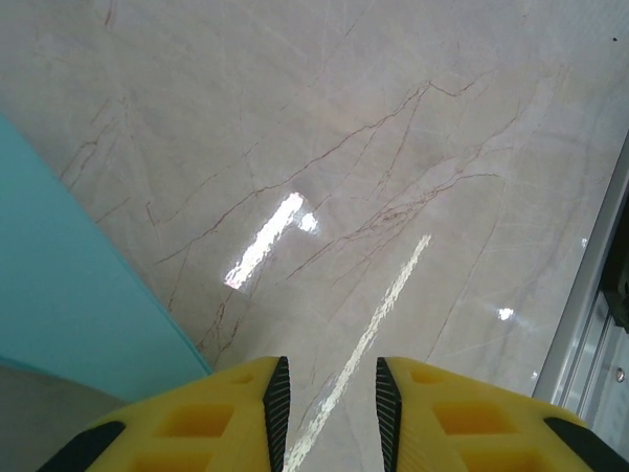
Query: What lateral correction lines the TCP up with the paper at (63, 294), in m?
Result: 0.045 m to the left, roughly.
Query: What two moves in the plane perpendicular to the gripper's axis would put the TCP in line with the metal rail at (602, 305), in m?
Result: Go 0.183 m to the right and 0.097 m down.
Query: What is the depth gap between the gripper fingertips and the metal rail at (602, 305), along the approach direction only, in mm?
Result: Approximately 152 mm.
